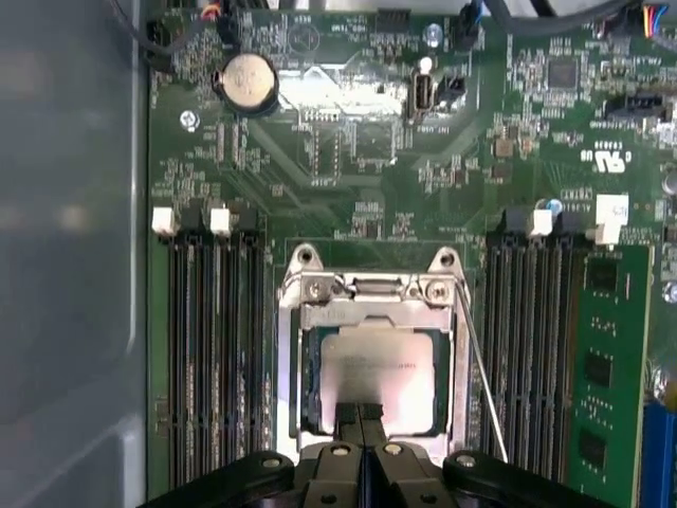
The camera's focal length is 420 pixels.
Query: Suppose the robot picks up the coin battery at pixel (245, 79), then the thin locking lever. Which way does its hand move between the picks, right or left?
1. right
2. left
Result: 1
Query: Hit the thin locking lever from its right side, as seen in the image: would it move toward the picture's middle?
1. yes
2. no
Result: 1
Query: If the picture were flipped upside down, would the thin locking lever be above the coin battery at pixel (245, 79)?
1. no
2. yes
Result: 2
